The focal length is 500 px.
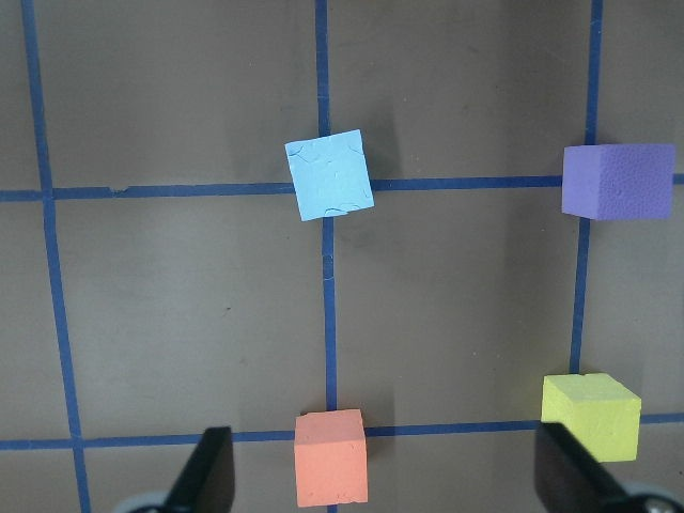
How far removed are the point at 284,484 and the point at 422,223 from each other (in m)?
0.290

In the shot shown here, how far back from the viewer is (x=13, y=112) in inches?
16.60

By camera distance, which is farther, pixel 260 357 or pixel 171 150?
pixel 260 357

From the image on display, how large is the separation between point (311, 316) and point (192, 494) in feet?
1.159

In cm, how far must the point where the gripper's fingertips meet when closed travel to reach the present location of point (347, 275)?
30.2

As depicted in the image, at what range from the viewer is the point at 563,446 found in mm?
128

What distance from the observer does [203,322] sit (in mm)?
461

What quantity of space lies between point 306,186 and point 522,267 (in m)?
0.221

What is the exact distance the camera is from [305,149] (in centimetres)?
37.9

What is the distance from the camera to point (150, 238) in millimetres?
445

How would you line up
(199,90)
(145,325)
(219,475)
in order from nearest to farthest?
(219,475), (199,90), (145,325)

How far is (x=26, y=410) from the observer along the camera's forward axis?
46.9cm

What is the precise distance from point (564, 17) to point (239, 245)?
346mm

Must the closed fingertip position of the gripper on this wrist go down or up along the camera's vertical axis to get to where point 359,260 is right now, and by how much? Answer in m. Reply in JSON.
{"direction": "up", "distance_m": 0.054}

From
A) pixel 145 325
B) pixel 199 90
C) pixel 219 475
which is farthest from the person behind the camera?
pixel 145 325

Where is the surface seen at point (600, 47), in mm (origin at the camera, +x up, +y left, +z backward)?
(182, -223, -431)

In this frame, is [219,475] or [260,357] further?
[260,357]

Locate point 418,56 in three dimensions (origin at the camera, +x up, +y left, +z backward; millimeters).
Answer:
(172, -64, -427)

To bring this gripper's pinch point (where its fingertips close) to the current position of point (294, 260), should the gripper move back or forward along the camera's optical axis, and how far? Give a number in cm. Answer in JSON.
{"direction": "forward", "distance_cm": 29.4}

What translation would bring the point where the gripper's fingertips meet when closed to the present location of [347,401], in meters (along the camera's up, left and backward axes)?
(-0.082, 0.008, -0.321)

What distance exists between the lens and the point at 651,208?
394 mm

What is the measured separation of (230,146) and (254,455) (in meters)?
0.296

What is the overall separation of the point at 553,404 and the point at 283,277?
0.913 ft

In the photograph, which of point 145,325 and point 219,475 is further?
point 145,325

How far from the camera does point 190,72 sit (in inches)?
16.61

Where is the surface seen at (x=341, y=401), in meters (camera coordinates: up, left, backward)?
(-0.140, 0.003, -0.481)

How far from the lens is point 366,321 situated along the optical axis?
467 mm
